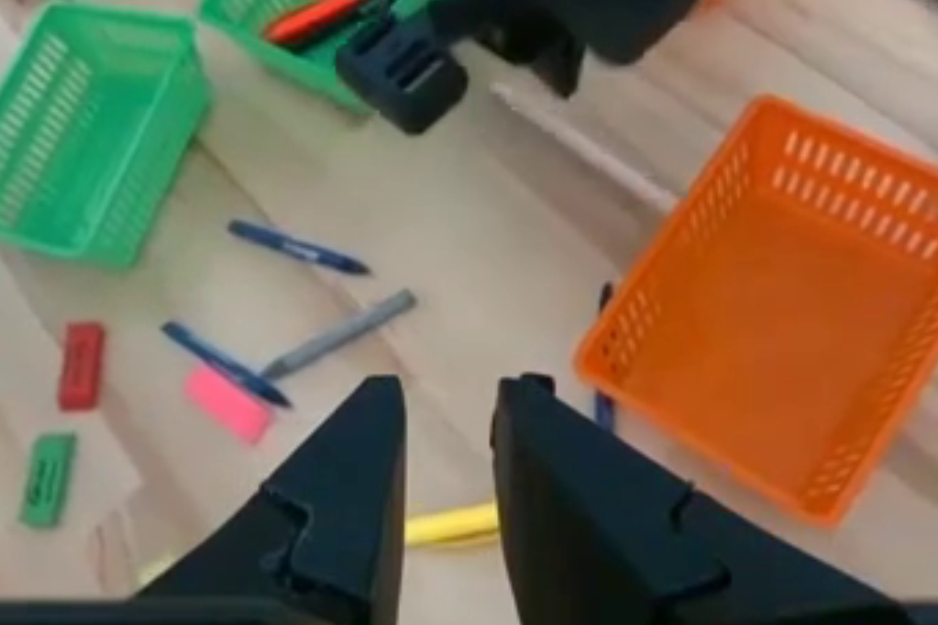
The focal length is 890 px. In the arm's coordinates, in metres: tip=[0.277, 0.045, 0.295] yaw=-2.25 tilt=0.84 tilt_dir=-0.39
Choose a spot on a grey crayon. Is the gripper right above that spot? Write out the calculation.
Grey crayon: pixel (400, 304)
Going straight down, the gripper lands at: (621, 601)
Error right in the image ≈ -0.095 m
Error up in the image ≈ 0.145 m
Image right, in the arm's axes = (cos(yaw), sin(yaw)) = (cos(-2.25), sin(-2.25)) = (-0.628, -0.778)
Image up, in the arm's axes = (-sin(yaw), cos(yaw)) = (0.778, -0.628)
Move = error right * image right + error up * image up = -0.095 * (-0.628, -0.778) + 0.145 * (0.778, -0.628) = (0.172, -0.017) m
Goal = tip + move = (0.277, 0.045) + (0.172, -0.017) = (0.449, 0.028) m
Distance to move = sqrt(0.172^2 + (-0.017)^2) = 0.173 m
Lined up (within 0.02 m)? 0.173 >= 0.02, so no
